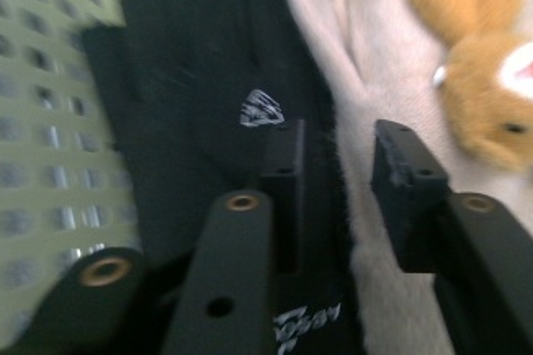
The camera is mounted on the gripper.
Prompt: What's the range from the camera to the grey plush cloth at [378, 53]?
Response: 13.5 centimeters

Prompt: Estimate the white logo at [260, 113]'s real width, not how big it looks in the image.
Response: 1.4 centimeters

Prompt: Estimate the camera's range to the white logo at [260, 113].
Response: 13.4 centimeters

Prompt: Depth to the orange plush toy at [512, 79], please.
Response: 12.6 centimeters

